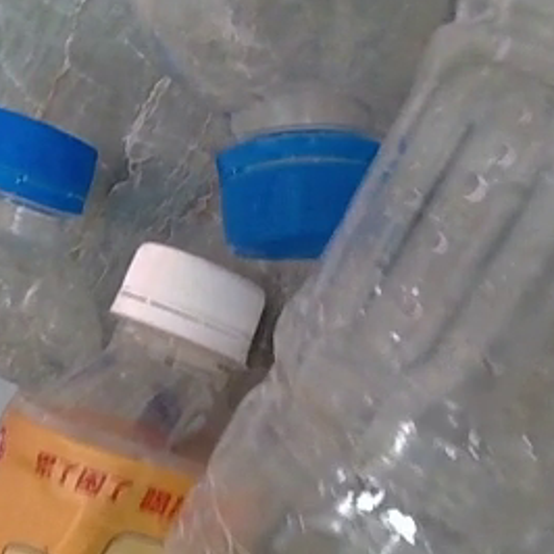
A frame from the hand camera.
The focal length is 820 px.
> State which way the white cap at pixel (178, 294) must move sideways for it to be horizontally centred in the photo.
right
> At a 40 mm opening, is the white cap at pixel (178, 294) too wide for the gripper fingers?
No.
